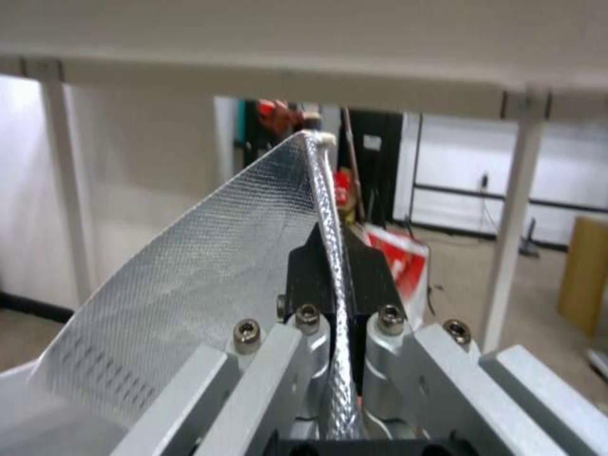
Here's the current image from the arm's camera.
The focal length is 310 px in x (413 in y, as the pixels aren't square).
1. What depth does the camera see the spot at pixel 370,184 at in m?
2.75 m.
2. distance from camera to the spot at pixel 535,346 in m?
1.37 m.
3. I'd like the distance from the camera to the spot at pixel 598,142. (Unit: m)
2.46 m.
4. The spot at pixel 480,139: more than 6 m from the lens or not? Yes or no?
No.
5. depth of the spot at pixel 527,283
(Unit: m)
1.99 m.
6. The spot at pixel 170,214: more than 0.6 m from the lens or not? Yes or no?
Yes.
